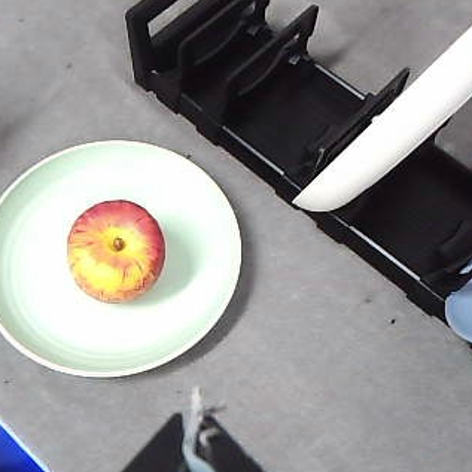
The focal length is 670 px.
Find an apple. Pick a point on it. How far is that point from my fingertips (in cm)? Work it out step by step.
Where the fingertips would meet: at (192, 431), depth ~ 13.4 cm
Apple: at (116, 240), depth ~ 46.6 cm
Forward = object depth - fingertip depth = 46.6 - 13.4 = 33.2 cm
Right of the fingertips ~ -5.3 cm
Down from the fingertips ~ -6.9 cm
Distance = sqrt(forward**2 + right**2 + down**2) = sqrt(33.2**2 + (-5.3)**2 + (-6.9)**2) = 34.3 cm
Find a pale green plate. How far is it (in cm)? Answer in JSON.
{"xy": [78, 334], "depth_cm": 50.1}
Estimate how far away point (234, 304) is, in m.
0.516
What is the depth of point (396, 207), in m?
0.537
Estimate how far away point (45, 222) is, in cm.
53.4
